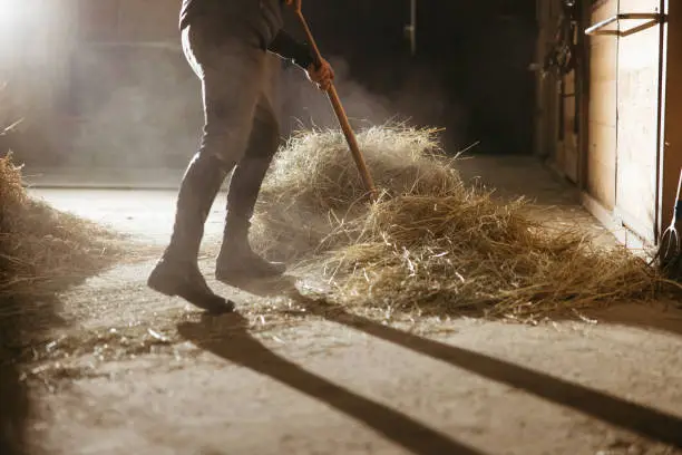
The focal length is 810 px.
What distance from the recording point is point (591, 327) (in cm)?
225

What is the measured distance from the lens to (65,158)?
8133 mm

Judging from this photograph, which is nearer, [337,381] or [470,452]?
[470,452]

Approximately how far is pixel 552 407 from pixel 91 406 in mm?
936

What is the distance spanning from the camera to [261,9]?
2.54 m

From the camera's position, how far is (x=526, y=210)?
3330 millimetres

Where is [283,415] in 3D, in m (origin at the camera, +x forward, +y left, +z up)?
(1.60, 0.11, -0.37)

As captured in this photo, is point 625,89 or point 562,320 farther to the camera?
point 625,89

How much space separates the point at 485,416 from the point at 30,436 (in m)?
0.86

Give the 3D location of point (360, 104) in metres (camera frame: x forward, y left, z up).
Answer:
(8.45, -0.20, 1.29)

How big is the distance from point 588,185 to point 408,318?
9.39ft

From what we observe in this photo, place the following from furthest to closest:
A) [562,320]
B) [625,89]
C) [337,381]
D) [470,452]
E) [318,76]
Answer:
[625,89] → [318,76] → [562,320] → [337,381] → [470,452]

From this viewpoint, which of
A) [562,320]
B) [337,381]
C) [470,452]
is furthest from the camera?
[562,320]

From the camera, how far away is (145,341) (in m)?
2.11

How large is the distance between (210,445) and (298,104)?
266 inches

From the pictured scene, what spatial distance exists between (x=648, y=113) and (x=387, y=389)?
1.99 metres

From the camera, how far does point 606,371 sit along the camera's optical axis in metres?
1.86

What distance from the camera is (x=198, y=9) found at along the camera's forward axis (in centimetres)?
253

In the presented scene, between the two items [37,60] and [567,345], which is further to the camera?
[37,60]

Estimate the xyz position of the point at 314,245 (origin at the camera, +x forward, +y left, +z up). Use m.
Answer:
(3.32, 0.11, -0.08)

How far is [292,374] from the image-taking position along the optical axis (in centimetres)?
185

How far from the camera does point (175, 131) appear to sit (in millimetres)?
8125

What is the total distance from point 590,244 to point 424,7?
5832 millimetres
